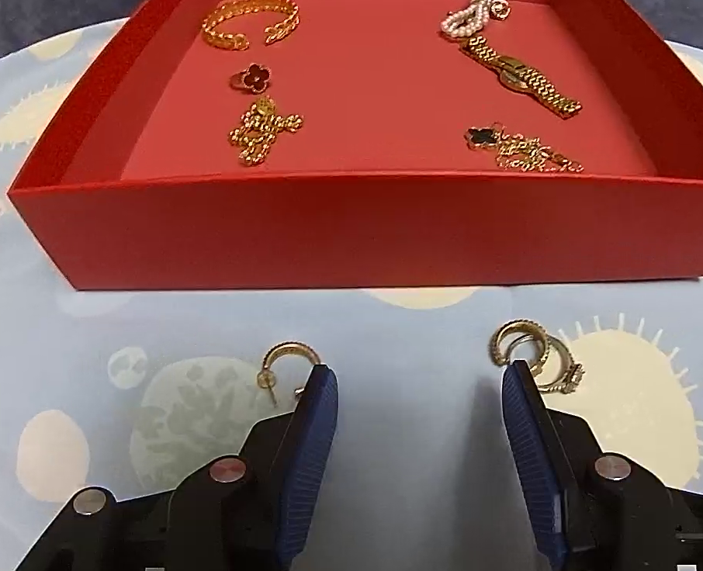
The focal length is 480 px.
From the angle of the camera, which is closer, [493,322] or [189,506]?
[189,506]

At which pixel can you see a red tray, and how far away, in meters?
(389, 233), 0.130 meters

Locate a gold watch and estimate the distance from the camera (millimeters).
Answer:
(520, 75), 210 millimeters

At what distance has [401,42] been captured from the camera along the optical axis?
9.41 inches

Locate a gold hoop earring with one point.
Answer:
[285,365]

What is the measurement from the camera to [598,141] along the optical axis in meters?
0.191

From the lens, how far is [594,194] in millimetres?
115

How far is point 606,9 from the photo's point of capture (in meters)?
0.201

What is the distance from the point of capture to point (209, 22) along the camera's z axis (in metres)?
0.252

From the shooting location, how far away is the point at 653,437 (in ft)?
0.394

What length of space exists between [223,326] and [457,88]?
0.506ft

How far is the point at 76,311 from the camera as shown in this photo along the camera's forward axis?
149 millimetres

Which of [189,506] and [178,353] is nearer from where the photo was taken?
[189,506]

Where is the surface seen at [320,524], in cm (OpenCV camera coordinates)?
(-1.0, 6.2, 11.4)

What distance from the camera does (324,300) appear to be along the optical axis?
0.494ft

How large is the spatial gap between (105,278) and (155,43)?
0.129 m

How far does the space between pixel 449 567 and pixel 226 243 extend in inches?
4.16

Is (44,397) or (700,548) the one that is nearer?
(700,548)

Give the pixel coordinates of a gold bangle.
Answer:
(251,22)

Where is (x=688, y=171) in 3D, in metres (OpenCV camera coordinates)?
(0.134, -0.045, 0.154)

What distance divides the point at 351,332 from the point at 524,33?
0.221m
